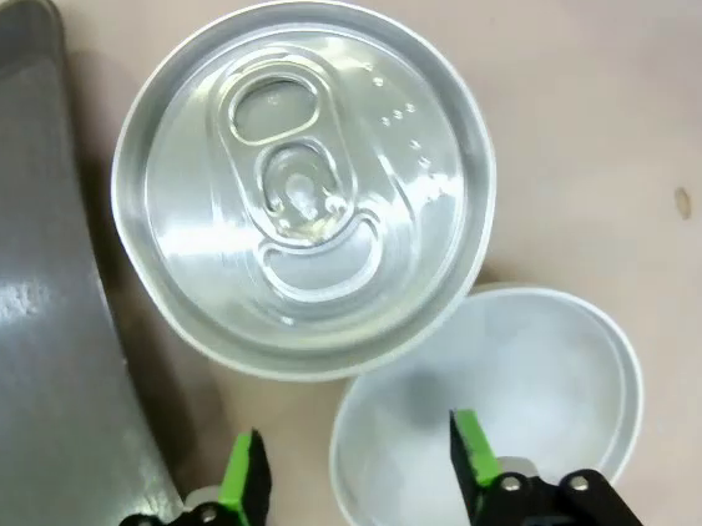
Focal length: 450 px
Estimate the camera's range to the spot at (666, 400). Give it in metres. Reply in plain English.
The range from the camera to the spot at (666, 400) is 0.187 metres.
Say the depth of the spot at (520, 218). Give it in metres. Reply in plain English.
The spot at (520, 218) appears at a camera distance of 0.168 metres.
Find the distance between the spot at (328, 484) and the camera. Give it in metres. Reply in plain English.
Seen from the camera, the spot at (328, 484) lies at a depth of 0.188 metres.
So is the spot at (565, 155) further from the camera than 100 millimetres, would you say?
Yes
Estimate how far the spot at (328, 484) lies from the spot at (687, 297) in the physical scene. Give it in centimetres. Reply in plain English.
As the crow flies, the spot at (687, 297) to the spot at (328, 484) is 19.3 centimetres.
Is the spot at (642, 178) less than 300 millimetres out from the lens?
Yes
